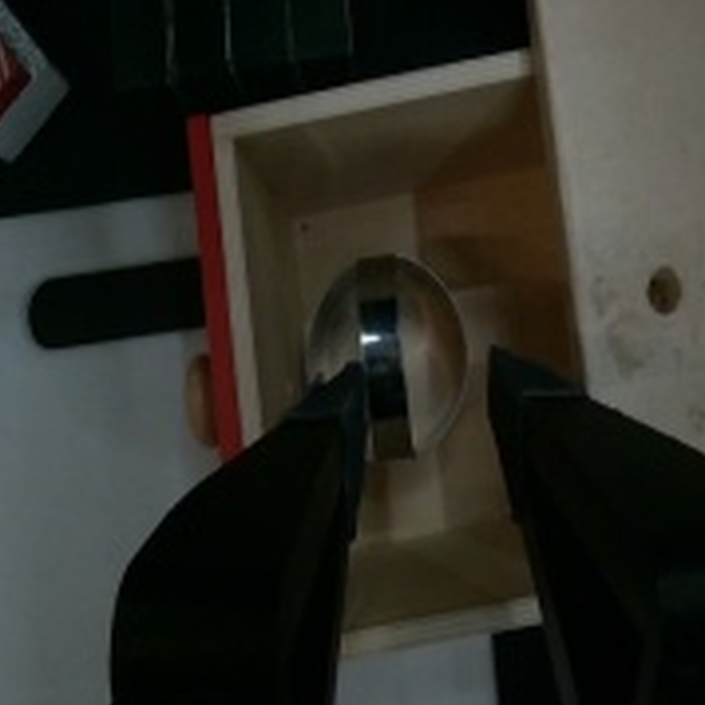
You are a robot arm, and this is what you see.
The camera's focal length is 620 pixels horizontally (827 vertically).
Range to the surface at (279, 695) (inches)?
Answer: 2.9 in
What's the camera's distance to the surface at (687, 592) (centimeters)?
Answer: 6.9 cm
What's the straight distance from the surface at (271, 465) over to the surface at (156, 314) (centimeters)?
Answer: 19.0 cm
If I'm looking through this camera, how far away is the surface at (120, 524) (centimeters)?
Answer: 27.1 cm
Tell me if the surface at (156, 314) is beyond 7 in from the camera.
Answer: yes
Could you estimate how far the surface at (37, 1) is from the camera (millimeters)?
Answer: 272 mm
